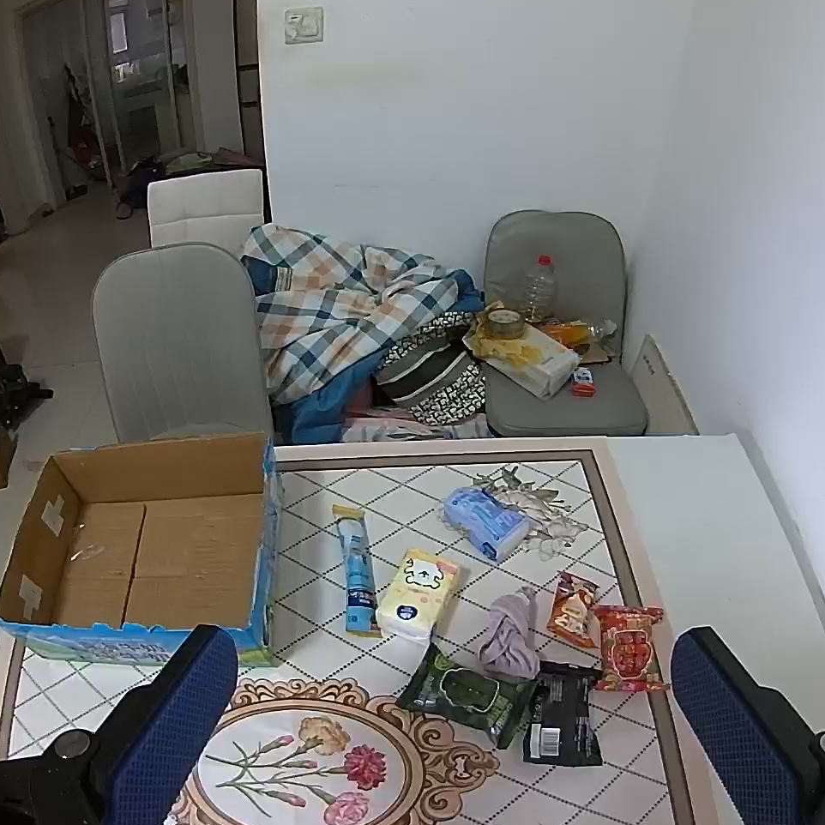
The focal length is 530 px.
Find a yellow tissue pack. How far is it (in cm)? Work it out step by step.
Position in the image: (420, 593)
Edge pixels: (395, 636), (437, 557)
Apparent size = √((437 - 395)² + (636 - 557)²) = 89 px
True size ≈ 9.9 cm
Distance from the camera = focal length × true size / apparent size = 530 × 9.9 / 89 = 59.0 cm
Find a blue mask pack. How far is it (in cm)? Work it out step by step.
Position in the image: (487, 524)
Edge pixels: (454, 491), (516, 547)
Apparent size = √((516 - 454)² + (547 - 491)²) = 84 px
True size ≈ 10.3 cm
Distance from the camera = focal length × true size / apparent size = 530 × 10.3 / 84 = 65.0 cm
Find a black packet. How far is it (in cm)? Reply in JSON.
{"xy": [562, 725], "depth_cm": 49.6}
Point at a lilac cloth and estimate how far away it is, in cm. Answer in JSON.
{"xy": [513, 637], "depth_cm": 53.4}
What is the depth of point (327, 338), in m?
1.13
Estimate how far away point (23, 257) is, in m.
2.68
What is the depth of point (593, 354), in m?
1.35
